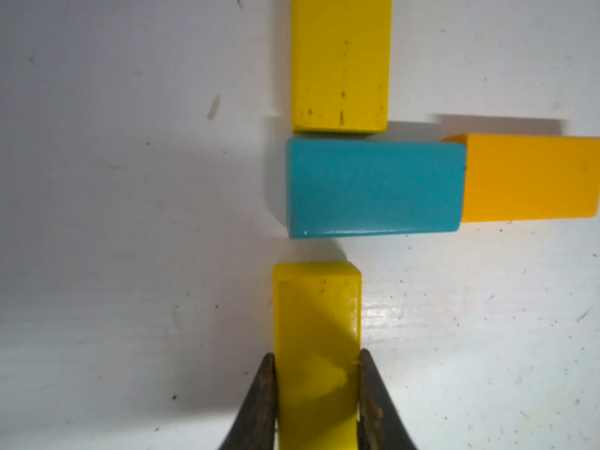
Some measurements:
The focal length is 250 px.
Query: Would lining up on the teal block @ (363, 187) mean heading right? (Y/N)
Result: Y.
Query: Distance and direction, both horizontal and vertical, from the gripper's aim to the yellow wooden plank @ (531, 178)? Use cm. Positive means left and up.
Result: (-7.9, 6.0)
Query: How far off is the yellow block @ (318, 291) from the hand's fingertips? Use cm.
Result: 3.3
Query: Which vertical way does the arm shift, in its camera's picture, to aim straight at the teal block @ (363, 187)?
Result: up
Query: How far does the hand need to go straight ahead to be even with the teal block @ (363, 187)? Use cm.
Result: 1.3
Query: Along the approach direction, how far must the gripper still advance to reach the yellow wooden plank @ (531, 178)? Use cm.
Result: 2.5
